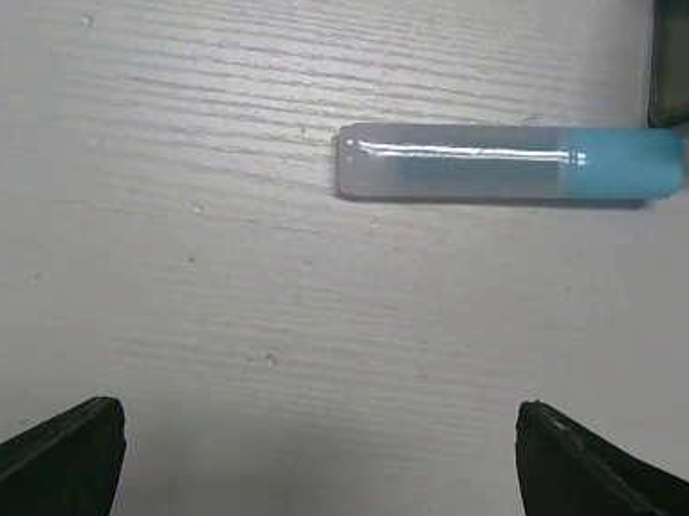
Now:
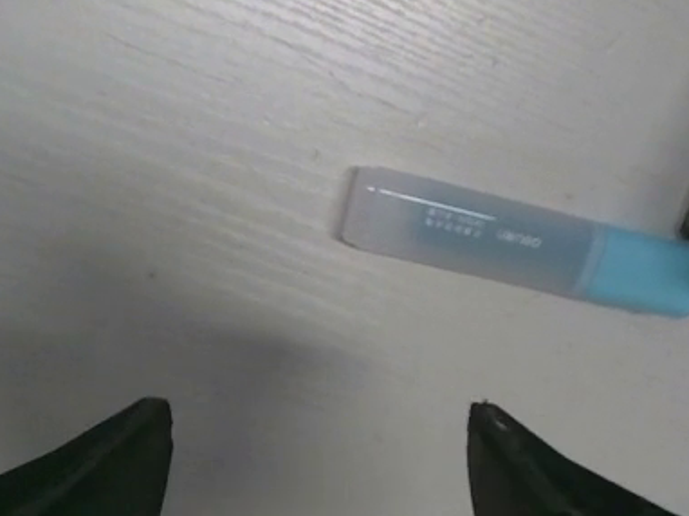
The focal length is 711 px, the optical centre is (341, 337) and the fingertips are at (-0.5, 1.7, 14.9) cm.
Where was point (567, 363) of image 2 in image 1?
[583, 273]
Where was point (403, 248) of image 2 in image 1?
[399, 192]
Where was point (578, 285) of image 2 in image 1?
[559, 186]
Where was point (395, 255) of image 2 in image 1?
[393, 200]
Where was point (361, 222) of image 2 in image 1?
[354, 174]
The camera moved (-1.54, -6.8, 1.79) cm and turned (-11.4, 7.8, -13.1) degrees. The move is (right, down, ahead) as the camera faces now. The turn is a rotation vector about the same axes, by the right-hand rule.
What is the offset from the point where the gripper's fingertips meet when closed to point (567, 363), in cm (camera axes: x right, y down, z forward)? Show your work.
In image 1: (583, 273)
Lens distortion: small
Without the rotation = (583, 273) rotated by (11.4, -7.8, 13.1) degrees = (509, 178)
Parallax in y = 178 - 363 = -185 px
Pixels from centre = 178 - 337 = -159 px
Depth = (focal length · move down - pixels from centre · move ahead) / parallax = (711 · (-6.8) - (-159) · 1.79) / (-185) = (-4834.8 - (-284.61)) / (-185) = -4550.19 / (-185) = 24.6 cm
Right of the camera = (x - centre x) · depth / focal length = (567 - 341) · 24.6 / 711 = 7.8 cm
Down from the camera = (y - centre y) · depth / focal length = (363 - 337) · 24.6 / 711 = 0.9 cm
Offset = (right, down, depth) - fingertips = (7.8, 0.9, 24.6) - (-0.5, 1.7, 14.9) = (8.3, -0.8, 9.7) cm
Between the fingers? no
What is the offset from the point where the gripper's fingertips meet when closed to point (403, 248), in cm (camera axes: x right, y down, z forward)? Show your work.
In image 1: (399, 192)
Lens distortion: small
Without the rotation = (399, 192) rotated by (11.4, -7.8, 13.1) degrees = (353, 46)
Parallax in y = 46 - 248 = -202 px
Pixels from centre = 46 - 337 = -291 px
Depth = (focal length · move down - pixels from centre · move ahead) / parallax = (711 · (-6.8) - (-291) · 1.79) / (-202) = (-4834.8 - (-520.89)) / (-202) = -4313.91 / (-202) = 21.4 cm
Right of the camera = (x - centre x) · depth / focal length = (403 - 341) · 21.4 / 711 = 1.9 cm
Down from the camera = (y - centre y) · depth / focal length = (248 - 337) · 21.4 / 711 = -2.7 cm
Offset = (right, down, depth) - fingertips = (1.9, -2.7, 21.4) - (-0.5, 1.7, 14.9) = (2.4, -4.4, 6.5) cm
Between the fingers? no
